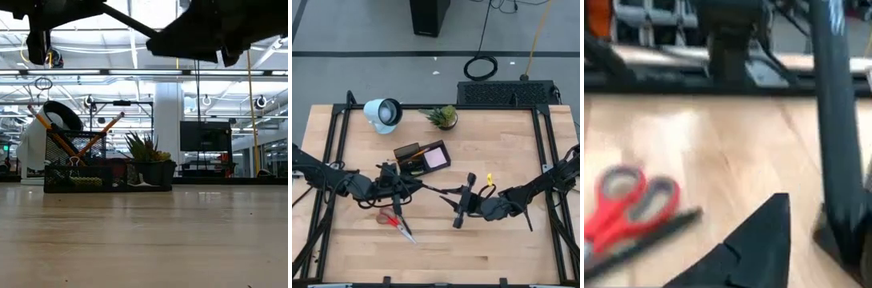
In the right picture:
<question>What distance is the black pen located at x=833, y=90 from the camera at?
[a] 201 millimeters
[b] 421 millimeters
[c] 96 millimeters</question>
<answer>c</answer>
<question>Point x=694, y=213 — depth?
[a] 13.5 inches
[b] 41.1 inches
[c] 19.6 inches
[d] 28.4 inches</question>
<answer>a</answer>
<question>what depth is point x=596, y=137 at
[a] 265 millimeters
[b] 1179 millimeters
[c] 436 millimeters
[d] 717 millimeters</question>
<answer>c</answer>
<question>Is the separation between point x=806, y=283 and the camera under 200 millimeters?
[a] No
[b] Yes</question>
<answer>a</answer>
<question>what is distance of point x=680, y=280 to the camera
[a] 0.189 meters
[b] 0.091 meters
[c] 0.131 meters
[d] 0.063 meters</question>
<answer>d</answer>
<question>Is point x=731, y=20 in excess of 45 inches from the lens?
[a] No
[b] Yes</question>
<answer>a</answer>
